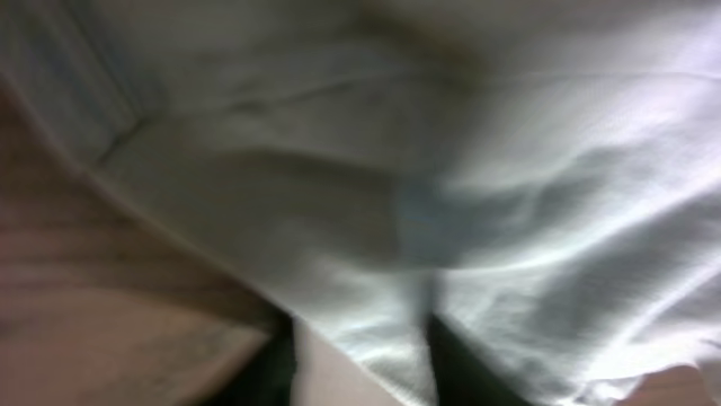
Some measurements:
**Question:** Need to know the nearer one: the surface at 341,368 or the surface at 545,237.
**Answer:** The surface at 545,237.

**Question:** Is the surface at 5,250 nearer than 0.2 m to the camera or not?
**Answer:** Yep.

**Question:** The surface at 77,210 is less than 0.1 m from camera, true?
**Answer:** Yep.

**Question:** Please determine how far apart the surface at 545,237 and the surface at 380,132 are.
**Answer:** 0.046 m.

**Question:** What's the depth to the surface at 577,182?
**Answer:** 0.075 m.

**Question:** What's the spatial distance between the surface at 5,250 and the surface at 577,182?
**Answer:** 0.114 m.

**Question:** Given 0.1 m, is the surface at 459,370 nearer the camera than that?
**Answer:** Yep.

